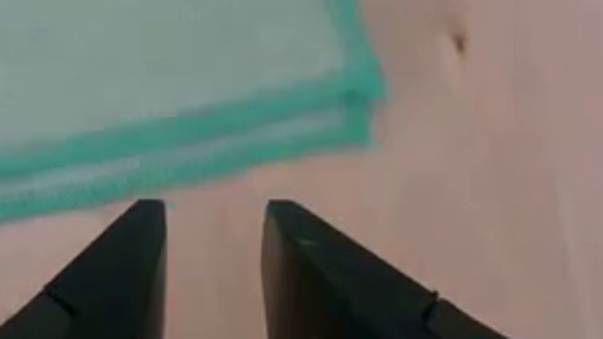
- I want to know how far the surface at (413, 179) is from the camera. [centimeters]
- 18.9 centimeters
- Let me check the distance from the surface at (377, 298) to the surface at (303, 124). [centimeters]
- 11.1 centimeters
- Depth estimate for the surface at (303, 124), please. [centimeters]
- 18.5 centimeters
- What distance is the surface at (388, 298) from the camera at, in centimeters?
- 7.8 centimeters
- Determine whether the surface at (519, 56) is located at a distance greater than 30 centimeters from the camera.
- no
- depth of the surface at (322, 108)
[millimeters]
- 187 millimeters
